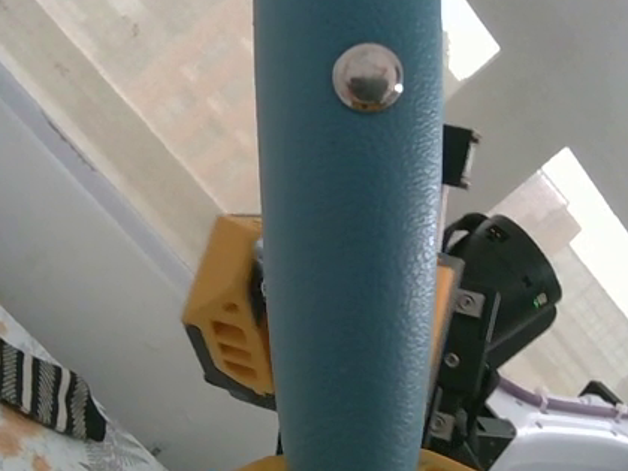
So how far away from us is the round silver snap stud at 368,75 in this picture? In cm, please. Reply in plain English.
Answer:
The round silver snap stud at 368,75 sits 5.5 centimetres from the camera.
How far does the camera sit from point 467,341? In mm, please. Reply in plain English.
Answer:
Along the camera's viewing axis, point 467,341 is 214 millimetres out.
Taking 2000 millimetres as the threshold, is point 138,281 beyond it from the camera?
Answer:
no
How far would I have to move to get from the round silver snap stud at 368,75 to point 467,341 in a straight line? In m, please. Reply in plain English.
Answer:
As the crow flies, the round silver snap stud at 368,75 to point 467,341 is 0.176 metres.
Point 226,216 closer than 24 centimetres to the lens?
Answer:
yes
